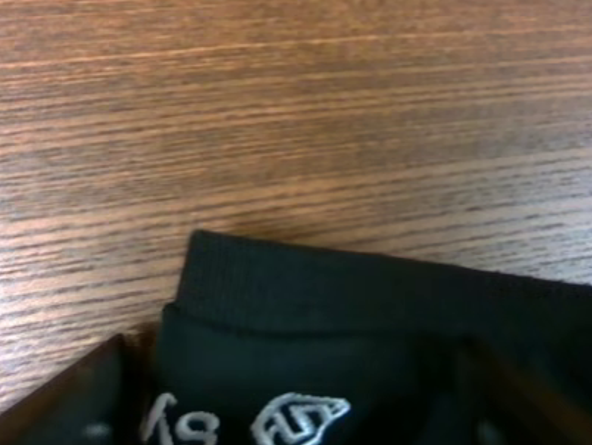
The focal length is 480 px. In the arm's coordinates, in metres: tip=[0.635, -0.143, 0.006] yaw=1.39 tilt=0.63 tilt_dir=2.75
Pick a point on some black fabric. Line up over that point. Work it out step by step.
Black fabric: at (305, 320)
Where the gripper would land: (291, 354)
Gap right in the image ≈ 0.003 m
Gap up in the image ≈ 0.007 m
Image right, in the arm's axes = (cos(yaw), sin(yaw)) = (cos(1.39), sin(1.39)) = (0.180, 0.984)
Image up, in the arm's axes = (-sin(yaw), cos(yaw)) = (-0.984, 0.180)
Move = gap right * image right + gap up * image up = 0.003 * (0.180, 0.984) + 0.007 * (-0.984, 0.180) = (-0.006, 0.004) m
Target = tip + move = (0.635, -0.143) + (-0.006, 0.004) = (0.629, -0.139) m
Distance to move = sqrt((-0.006)^2 + 0.004^2) = 0.007 m
Lined up already (within 0.02 m)? 0.007 < 0.02, so yes
